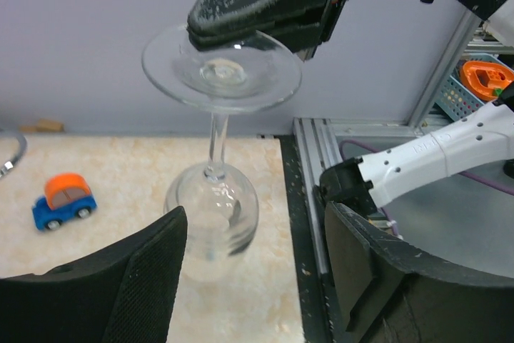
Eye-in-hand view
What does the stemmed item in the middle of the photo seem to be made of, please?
It seems to be made of clear glass or transparent plastic.
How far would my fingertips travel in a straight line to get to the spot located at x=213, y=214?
Around 0.047 metres
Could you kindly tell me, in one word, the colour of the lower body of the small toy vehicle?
Blue
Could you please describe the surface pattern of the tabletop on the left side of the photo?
It has a pale, wood-like grain pattern.
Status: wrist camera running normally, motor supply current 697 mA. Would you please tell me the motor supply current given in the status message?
697 mA
